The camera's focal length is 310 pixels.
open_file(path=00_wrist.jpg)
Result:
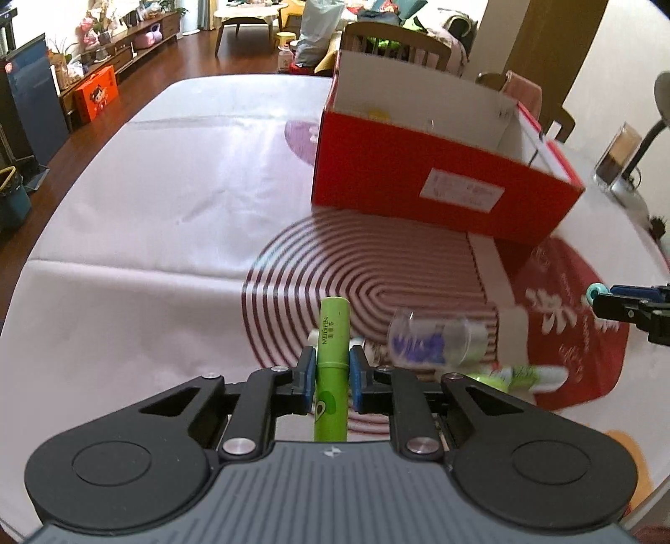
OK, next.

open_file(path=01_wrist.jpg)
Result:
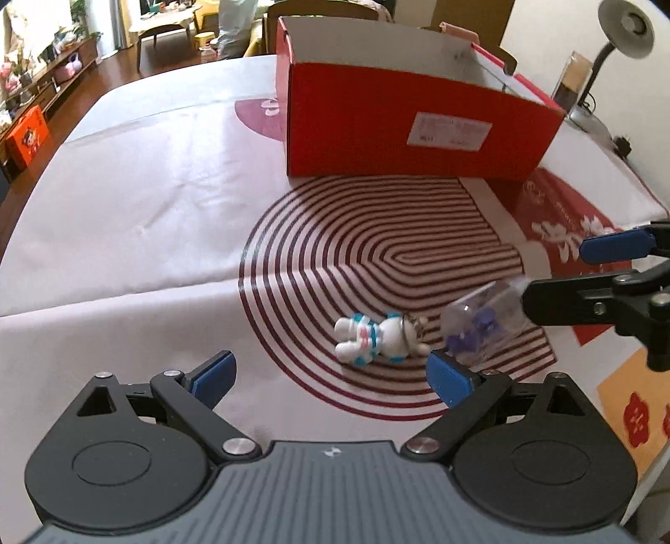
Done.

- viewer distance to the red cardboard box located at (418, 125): 0.23 m
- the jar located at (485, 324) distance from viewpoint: 0.17 m
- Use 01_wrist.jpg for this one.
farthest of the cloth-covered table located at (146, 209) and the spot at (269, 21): The spot at (269, 21)
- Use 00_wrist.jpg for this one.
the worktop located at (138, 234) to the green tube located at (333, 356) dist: 0.24 m
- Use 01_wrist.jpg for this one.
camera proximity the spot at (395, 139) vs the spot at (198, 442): The spot at (198, 442)
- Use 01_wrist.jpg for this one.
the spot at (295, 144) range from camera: 0.23 m
